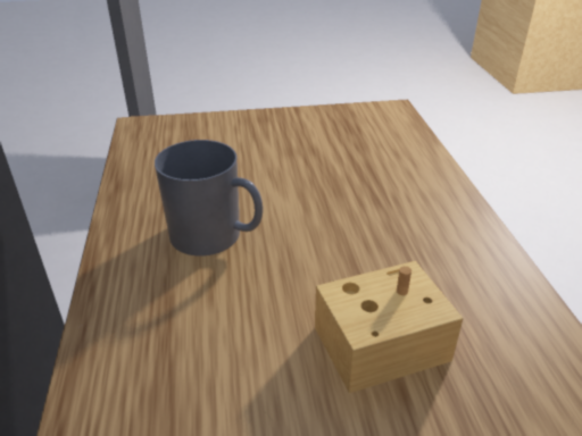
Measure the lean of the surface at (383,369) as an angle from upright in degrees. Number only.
0

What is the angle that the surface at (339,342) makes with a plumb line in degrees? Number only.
0

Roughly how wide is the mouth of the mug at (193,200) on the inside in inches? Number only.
3

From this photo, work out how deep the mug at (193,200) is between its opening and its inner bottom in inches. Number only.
4

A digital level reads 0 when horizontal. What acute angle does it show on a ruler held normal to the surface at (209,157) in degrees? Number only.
1

